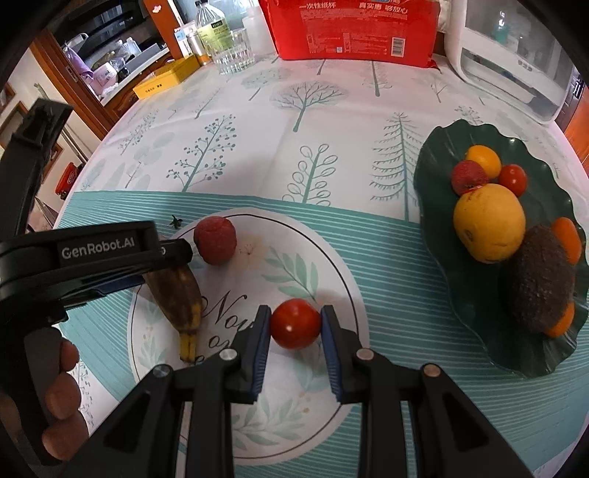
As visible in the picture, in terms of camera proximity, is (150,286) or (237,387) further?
(150,286)

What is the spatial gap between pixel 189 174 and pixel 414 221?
222 mm

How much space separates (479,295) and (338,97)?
0.254m

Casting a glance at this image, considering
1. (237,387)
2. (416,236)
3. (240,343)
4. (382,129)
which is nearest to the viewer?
(237,387)

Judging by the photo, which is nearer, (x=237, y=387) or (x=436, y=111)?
(x=237, y=387)

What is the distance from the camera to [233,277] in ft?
0.523

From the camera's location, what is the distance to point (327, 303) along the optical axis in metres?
0.142

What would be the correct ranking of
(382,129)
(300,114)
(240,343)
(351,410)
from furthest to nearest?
(300,114)
(382,129)
(351,410)
(240,343)

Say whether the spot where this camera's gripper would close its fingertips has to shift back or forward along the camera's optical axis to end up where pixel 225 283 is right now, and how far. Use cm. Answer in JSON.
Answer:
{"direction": "forward", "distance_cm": 3.0}

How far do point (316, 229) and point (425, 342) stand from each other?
110 mm

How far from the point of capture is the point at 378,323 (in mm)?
131

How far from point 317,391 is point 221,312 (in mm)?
85

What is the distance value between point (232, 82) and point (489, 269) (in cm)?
43.0

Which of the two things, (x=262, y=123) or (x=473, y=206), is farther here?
(x=262, y=123)

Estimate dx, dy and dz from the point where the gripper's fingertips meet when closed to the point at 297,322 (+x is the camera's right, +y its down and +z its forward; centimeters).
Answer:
(0.0, -0.3, -2.3)

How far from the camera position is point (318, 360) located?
0.129m

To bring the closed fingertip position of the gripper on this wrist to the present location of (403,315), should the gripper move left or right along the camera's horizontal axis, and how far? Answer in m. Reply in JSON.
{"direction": "right", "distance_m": 0.069}

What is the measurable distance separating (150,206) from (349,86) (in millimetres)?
289

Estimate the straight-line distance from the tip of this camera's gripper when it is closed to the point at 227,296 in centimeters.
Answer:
5.7

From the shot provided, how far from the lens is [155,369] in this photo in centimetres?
6.2

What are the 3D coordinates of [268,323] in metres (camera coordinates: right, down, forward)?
(-0.013, 0.035, 0.108)

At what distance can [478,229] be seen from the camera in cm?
10.1

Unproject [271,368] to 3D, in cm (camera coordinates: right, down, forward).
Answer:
(-1.5, 7.5, 13.2)

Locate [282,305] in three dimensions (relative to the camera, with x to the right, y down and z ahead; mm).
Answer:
(-6, 27, 114)

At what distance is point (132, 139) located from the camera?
296 millimetres

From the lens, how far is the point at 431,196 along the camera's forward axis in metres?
0.132

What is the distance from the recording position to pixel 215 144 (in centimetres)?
22.4
